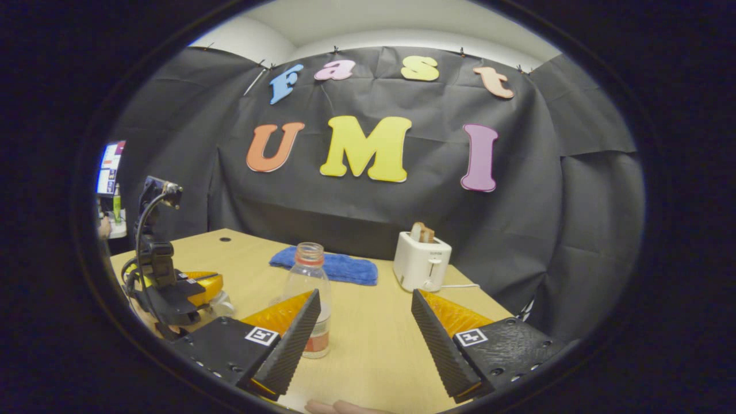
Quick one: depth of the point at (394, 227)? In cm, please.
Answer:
70.5 cm
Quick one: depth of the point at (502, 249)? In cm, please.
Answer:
57.8 cm
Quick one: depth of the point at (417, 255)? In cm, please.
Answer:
46.5 cm
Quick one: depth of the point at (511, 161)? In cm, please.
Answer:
53.9 cm
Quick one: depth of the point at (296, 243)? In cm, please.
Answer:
81.7 cm
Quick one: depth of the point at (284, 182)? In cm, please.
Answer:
81.2 cm
